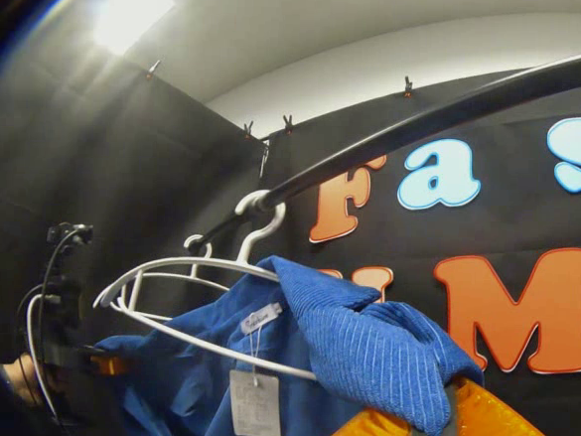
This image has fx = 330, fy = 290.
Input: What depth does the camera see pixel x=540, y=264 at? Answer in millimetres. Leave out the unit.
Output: 523
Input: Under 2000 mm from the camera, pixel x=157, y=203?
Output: Yes.
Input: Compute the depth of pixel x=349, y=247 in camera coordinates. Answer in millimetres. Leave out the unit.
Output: 944
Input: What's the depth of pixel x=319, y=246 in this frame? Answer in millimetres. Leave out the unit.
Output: 1033
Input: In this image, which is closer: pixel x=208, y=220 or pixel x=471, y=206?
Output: pixel x=471, y=206
